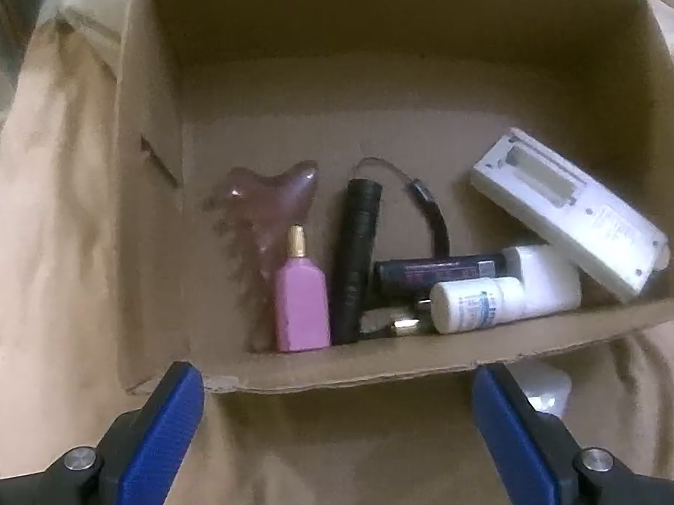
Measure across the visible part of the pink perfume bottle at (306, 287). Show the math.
True size ≈ 2.5 cm
Edge pixels: (274, 289), (325, 286)
Apparent size = √((325 - 274)² + (289 - 286)²) = 51 px
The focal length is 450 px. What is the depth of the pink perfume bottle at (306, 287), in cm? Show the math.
Depth = focal length · true size / apparent size = 450 · 2.5 / 51 = 22.1 cm
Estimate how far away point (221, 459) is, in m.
0.205
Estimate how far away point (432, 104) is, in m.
0.272
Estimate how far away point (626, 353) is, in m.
0.240
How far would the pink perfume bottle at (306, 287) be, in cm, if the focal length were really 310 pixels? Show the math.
Depth = focal length · true size / apparent size = 310 · 2.5 / 51 = 15.2 cm
